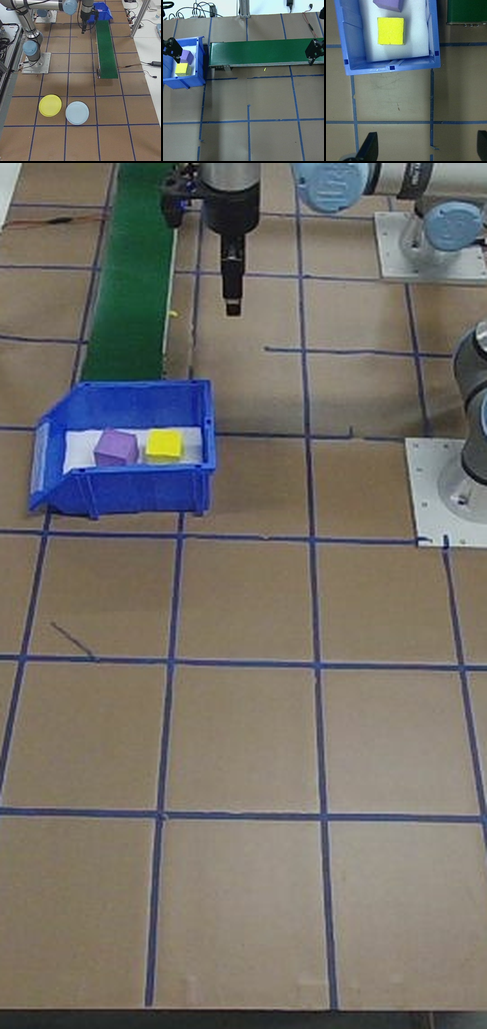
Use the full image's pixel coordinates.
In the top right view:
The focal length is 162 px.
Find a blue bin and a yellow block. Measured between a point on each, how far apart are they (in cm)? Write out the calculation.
Blue bin: pixel (352, 45), depth ≈ 38.2 cm
Yellow block: pixel (391, 31), depth ≈ 39.4 cm
Offset across the image ≈ 9.6 cm
Depth offset = 39.4 - 38.2 = 1.2 cm
Total distance = √(offset across the image² + depth offset²) = √(9.6² + 1.2²) = 9.7 cm
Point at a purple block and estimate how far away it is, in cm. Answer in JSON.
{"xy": [388, 0], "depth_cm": 39.1}
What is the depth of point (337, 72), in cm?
51.0
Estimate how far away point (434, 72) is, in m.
0.49
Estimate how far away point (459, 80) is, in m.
0.50
